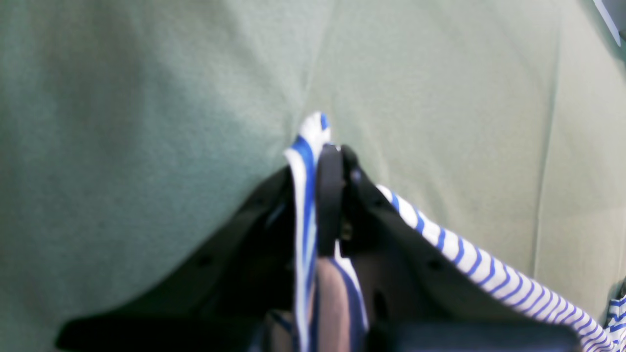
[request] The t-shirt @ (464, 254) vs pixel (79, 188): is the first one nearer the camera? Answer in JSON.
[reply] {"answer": false}
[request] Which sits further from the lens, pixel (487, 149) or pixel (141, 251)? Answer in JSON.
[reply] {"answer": "pixel (487, 149)"}
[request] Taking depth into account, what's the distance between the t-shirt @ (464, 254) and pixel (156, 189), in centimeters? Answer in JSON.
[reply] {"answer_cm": 20.1}
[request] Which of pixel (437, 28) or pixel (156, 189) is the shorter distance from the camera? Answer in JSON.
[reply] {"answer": "pixel (156, 189)"}
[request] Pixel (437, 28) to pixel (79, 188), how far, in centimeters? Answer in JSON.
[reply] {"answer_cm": 24.9}
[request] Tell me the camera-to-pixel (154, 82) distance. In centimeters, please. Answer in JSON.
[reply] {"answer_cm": 12.3}
